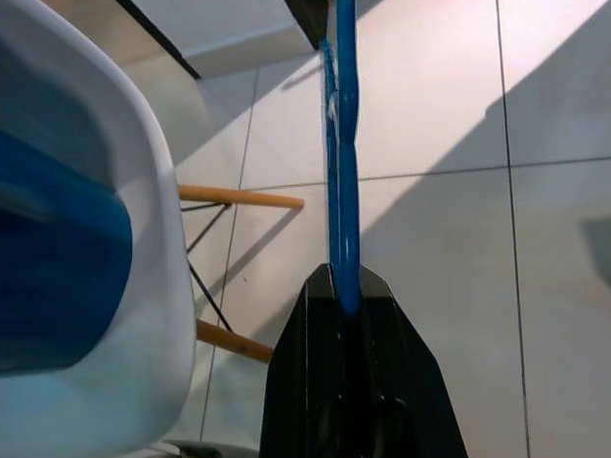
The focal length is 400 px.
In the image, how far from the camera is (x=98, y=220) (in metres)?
0.43

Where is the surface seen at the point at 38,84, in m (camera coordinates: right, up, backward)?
(-0.260, 0.141, -0.388)

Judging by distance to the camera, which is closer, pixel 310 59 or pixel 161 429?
pixel 161 429

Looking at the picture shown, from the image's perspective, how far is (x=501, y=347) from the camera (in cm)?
62.7

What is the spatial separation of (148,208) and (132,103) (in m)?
0.11

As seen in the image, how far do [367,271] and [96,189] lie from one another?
17.25 inches

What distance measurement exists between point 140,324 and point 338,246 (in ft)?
1.26

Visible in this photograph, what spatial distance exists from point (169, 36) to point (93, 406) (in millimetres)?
917

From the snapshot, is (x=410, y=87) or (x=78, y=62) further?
(x=410, y=87)

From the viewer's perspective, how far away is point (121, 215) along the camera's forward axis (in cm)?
45.7

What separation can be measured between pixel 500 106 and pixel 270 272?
21.99 inches

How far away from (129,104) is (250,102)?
66.4cm

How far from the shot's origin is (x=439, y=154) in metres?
0.77

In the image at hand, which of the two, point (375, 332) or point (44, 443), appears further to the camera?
point (44, 443)

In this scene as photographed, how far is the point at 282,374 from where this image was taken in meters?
0.07

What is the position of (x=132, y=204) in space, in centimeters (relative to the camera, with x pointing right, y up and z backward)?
(-19.5, 2.8, -44.9)

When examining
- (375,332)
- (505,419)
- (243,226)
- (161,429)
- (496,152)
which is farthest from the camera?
(243,226)

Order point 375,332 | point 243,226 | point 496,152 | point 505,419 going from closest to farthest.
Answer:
point 375,332
point 505,419
point 496,152
point 243,226

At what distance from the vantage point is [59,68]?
0.39 metres

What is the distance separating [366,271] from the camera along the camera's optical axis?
90 mm

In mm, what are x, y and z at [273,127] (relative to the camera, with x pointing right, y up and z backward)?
(-81, 250, -979)

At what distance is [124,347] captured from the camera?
0.42 m

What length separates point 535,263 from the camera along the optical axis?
64.4 centimetres
